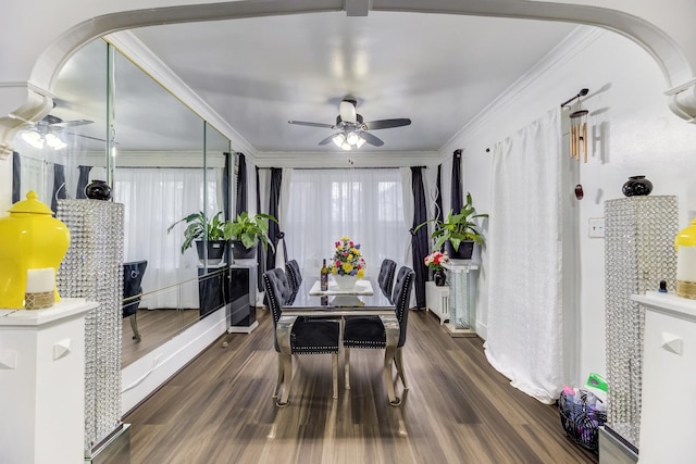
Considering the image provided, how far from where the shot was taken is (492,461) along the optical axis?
6.00ft

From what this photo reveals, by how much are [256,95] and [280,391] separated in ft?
9.17

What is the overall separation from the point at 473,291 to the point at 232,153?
381 centimetres

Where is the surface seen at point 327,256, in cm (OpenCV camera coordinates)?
(-35, 43, 541)

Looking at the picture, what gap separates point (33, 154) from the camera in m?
1.58

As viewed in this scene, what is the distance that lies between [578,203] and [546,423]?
1580 millimetres

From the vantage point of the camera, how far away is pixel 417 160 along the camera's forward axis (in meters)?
5.46

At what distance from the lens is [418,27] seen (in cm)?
208

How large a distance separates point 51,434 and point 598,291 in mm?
2968

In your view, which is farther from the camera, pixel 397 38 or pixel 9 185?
pixel 397 38

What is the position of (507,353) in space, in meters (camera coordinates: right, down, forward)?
(1.51, 1.16, 2.96)

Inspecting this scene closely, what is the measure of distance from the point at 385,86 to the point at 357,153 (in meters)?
2.45

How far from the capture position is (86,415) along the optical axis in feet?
4.72

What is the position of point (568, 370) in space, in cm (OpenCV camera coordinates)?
(167, 105, 237)

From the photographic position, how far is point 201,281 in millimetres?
3506

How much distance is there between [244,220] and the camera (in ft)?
13.2

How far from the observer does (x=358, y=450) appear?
1.93 metres

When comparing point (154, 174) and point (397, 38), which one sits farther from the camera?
point (154, 174)

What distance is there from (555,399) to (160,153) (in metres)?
3.91

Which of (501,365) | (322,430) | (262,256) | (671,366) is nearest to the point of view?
(671,366)

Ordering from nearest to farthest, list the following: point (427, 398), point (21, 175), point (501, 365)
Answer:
point (21, 175)
point (427, 398)
point (501, 365)

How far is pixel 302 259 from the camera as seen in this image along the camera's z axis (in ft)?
17.7
